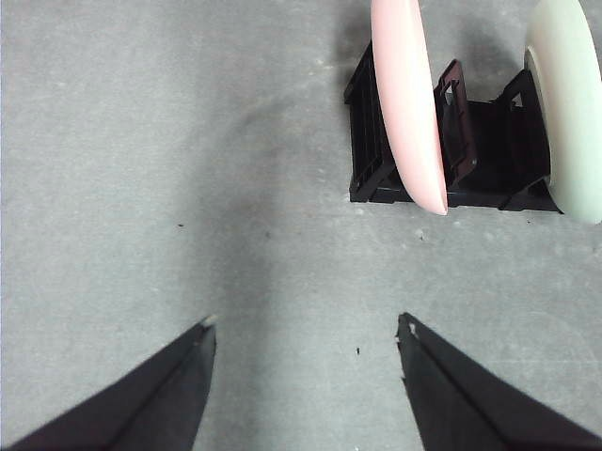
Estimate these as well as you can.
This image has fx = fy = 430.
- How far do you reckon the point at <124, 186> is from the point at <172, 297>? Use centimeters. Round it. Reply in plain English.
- In the real scene, the point at <124, 186> and the point at <172, 297> are separated by 10 centimeters, point to point.
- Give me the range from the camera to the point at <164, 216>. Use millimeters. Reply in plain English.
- The point at <164, 216> lies at roughly 355 millimeters from the camera.
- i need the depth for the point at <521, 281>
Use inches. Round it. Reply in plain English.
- The distance between the lens and the point at <521, 281> is 16 inches.
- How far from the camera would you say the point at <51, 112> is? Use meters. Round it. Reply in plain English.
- The camera sees the point at <51, 112> at a depth of 0.36 meters.
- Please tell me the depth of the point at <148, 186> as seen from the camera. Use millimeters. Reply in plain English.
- Measured from the camera, the point at <148, 186> is 361 millimeters away.
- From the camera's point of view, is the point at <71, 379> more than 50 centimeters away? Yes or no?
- No.
